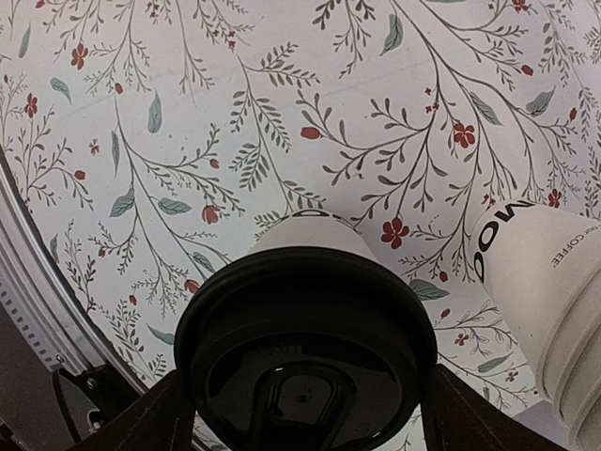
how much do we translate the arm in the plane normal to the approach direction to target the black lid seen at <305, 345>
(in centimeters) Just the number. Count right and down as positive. (0.0, -2.5)
